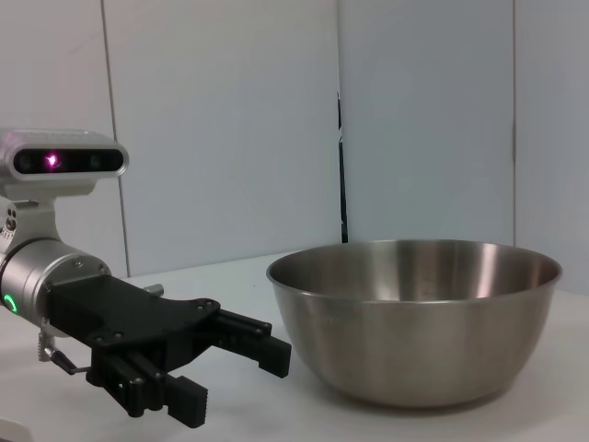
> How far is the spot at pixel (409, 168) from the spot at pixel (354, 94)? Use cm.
Around 18.1 cm.
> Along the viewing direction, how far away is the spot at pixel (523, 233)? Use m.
Around 0.699 m.
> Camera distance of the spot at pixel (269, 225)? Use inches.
Around 37.3 in.
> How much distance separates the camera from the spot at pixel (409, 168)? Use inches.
Around 33.8 in.
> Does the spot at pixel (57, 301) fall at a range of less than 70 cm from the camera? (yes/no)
Yes.
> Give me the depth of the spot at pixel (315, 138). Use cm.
Around 97.7 cm.
